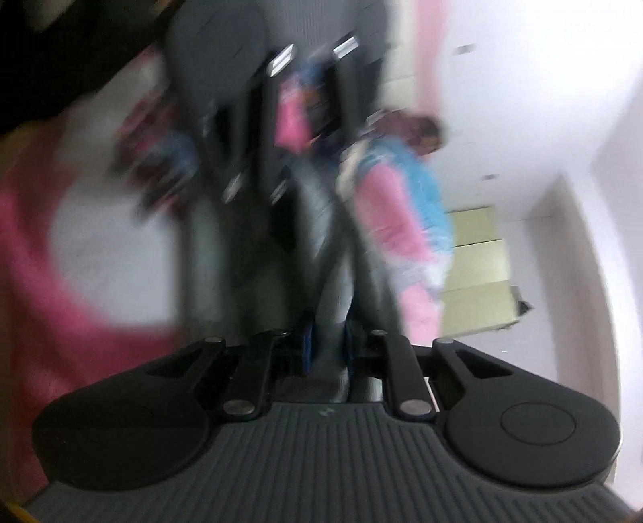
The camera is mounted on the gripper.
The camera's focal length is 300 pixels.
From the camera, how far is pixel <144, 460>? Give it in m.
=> 0.035
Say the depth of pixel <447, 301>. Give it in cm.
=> 223.8
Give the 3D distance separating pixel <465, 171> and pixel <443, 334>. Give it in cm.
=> 124.3
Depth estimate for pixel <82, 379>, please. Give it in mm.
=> 81
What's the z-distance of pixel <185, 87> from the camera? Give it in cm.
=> 8.1
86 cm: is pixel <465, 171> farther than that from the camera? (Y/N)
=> Y.
